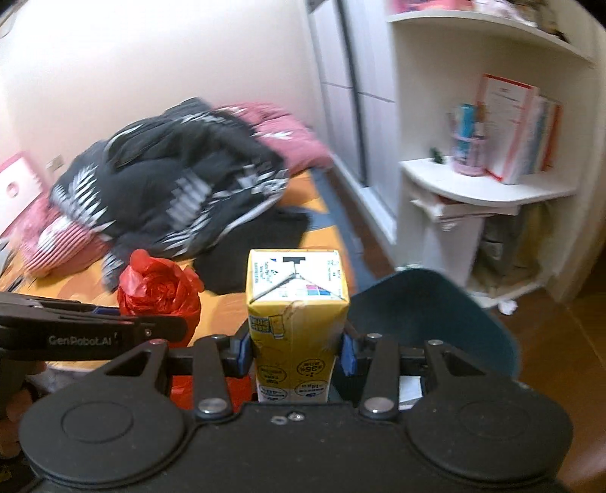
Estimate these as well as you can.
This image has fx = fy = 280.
### farther from camera: the spot at [326, 323] or the spot at [122, 275]? Reply in plain English.
The spot at [122, 275] is more distant.

### farther from camera: the spot at [316, 300] or the spot at [480, 315]? Reply in plain English.
The spot at [480, 315] is more distant.

### farther from camera: the spot at [124, 230] or the spot at [149, 267]? Reply in plain English.
The spot at [124, 230] is more distant.

### Can you estimate how far the spot at [122, 275] is from the spot at [149, 267]? Reply in plain English.
Just about 2.7cm.

### Say the depth of the spot at [175, 438]. Reply in plain English.
Close to 4.3cm.

### Please determine how far apart the spot at [326, 323] and the spot at [124, 230] are. Reply in plain English.
It comes to 71.9cm.

